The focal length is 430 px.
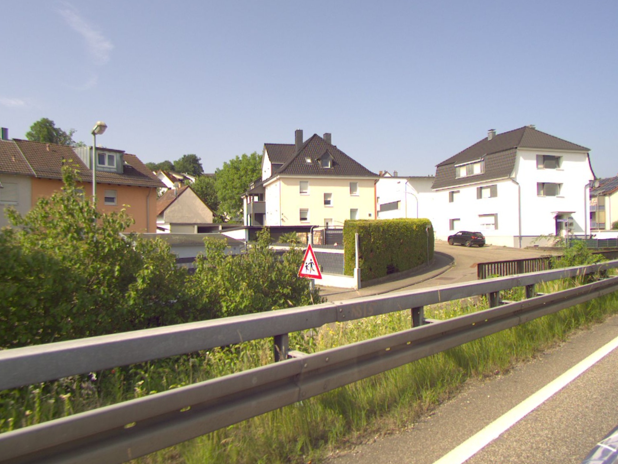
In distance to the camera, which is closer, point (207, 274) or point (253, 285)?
point (207, 274)

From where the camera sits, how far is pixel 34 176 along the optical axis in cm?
2457

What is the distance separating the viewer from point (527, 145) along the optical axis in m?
45.9

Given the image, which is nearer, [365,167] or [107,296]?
[107,296]

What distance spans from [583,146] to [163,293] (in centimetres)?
5398

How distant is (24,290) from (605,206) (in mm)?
85900

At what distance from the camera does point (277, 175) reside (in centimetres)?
4328

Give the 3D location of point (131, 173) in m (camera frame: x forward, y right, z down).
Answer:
(30.14, -12.94, -4.08)

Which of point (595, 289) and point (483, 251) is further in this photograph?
point (483, 251)

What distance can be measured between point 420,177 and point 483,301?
6250 centimetres

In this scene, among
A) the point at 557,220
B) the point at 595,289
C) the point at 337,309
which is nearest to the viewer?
the point at 595,289

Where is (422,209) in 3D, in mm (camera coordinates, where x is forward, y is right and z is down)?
(67005, 16979, -3309)

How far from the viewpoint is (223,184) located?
73.5 m

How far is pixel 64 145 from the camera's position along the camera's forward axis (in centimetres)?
2967

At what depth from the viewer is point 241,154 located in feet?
243

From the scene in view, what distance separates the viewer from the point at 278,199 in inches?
1743

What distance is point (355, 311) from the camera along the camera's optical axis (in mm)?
17496

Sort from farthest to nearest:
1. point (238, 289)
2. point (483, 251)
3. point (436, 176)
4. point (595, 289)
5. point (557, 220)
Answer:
point (436, 176), point (557, 220), point (483, 251), point (595, 289), point (238, 289)

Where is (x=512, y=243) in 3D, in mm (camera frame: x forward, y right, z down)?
(46226, 20600, 1141)

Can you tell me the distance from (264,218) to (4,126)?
29.0 meters

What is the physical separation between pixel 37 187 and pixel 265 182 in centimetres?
2669

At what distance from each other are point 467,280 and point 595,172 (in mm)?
52591

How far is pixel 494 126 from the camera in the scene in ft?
179
